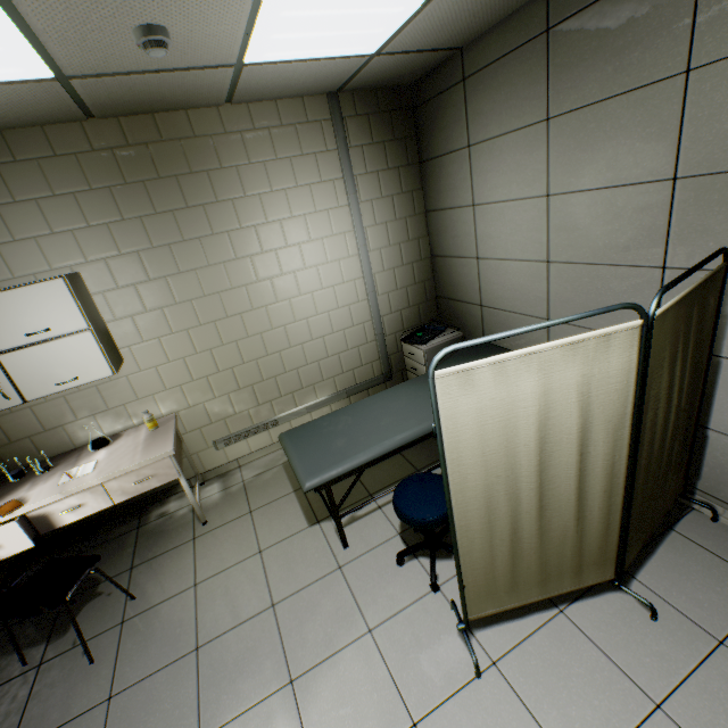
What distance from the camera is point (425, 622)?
218cm

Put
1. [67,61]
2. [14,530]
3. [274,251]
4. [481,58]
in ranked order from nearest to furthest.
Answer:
[67,61], [14,530], [481,58], [274,251]

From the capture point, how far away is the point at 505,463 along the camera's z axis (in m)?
1.61

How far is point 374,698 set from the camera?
1.90 meters

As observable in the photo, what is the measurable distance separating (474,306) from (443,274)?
59 centimetres

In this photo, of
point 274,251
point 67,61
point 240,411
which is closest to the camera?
point 67,61

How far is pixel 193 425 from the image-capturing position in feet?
12.1

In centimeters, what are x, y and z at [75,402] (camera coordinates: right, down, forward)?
(-254, 34, 320)

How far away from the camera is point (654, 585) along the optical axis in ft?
6.94

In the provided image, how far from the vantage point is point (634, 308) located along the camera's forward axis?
141cm

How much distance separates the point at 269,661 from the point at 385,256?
359 cm

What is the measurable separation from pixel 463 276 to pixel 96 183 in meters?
3.35

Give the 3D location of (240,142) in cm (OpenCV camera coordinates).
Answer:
(-107, -192, 316)

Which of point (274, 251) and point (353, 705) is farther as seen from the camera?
point (274, 251)

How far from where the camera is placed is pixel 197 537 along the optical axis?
10.4 feet

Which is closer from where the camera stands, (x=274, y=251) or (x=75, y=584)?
(x=75, y=584)

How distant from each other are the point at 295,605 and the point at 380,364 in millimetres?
2639

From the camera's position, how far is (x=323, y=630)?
2258mm

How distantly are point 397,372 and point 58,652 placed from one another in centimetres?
375

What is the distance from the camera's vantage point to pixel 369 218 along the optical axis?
151 inches

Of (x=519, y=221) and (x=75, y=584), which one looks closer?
(x=75, y=584)

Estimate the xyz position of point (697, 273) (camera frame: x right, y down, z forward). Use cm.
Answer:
(188, -51, 205)

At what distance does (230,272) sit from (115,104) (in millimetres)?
1384
